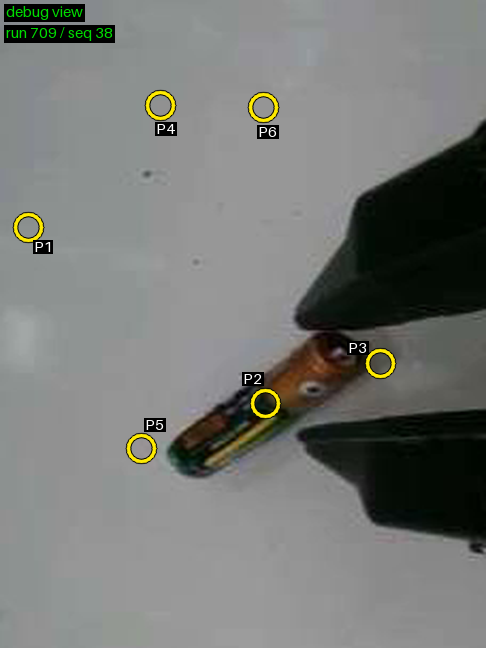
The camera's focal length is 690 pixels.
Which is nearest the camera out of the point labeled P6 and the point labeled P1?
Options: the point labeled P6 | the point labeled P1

the point labeled P6

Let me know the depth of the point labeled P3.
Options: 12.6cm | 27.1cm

12.6cm

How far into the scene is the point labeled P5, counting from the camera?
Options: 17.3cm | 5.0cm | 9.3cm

17.3cm

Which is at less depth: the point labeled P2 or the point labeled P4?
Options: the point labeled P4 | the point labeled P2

the point labeled P2

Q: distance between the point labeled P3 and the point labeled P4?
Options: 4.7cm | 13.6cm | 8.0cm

8.0cm

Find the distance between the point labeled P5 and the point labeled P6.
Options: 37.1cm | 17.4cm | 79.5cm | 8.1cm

8.1cm

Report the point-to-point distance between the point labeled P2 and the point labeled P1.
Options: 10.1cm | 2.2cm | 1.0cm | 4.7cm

10.1cm

